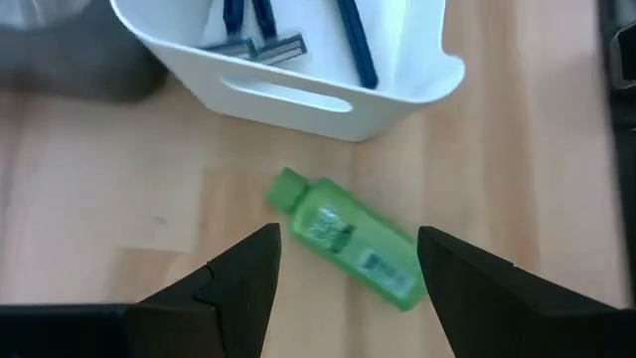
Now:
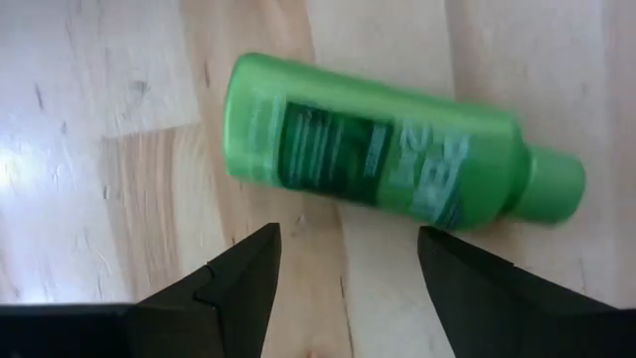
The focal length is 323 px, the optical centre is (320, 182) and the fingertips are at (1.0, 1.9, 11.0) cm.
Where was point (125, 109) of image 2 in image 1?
[146, 230]
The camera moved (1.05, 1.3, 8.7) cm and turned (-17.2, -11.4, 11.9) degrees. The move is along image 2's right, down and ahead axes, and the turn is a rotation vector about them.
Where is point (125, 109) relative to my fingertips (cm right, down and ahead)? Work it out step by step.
Match in image 1: (146, 230)
Lens distortion: small
Corrected for the turn = (146, 230) rotated by (17.2, 11.4, -11.9) degrees = (226, 158)
Parallax in x = 226 − 125 = 101 px
Pixels from centre = 226 − 320 = -94 px
Depth = (focal length × move right − pixels from centre × move ahead) / parallax = (323 × 1.05 − (-94) × 8.7) / 101 = (339.15 − (-817.8)) / 101 = 1156.95 / 101 = 11.5 cm
Right of the camera = (x − centre x) × depth / focal length = (125 − 320) × 11.5 / 323 = -6.9 cm
Down from the camera = (y − centre y) × depth / focal length = (109 − 182) × 11.5 / 323 = -2.6 cm
Offset = (right, down, depth) − fingertips = (-6.9, -2.6, 11.5) − (1.0, 1.9, 11.0) = (-7.9, -4.5, 0.5) cm
Would the fingertips close on that exact spot? no
